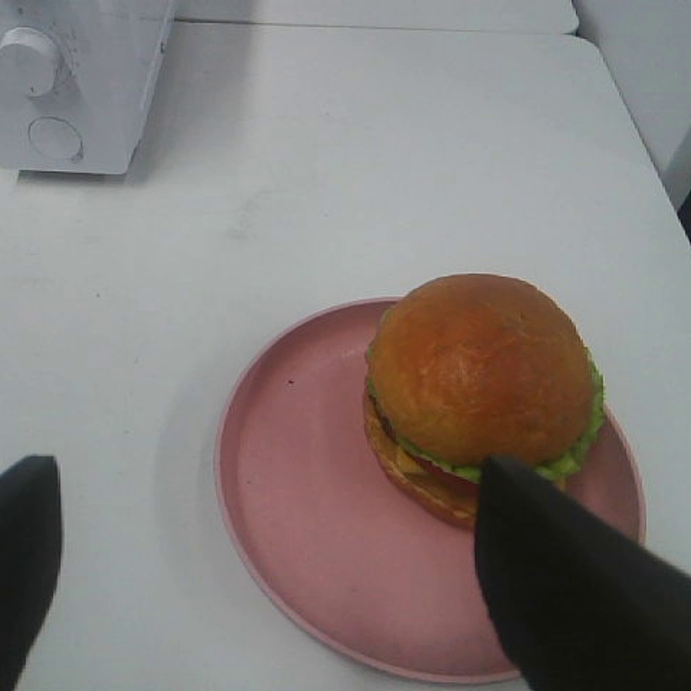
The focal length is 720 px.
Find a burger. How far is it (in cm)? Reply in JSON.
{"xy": [481, 393], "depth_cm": 29.4}
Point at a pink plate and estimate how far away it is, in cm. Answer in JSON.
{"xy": [301, 488], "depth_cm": 37.1}
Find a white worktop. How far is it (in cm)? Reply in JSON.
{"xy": [100, 333], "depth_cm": 44.1}
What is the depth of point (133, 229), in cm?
50.2
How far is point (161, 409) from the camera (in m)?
0.406
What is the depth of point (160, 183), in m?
0.534
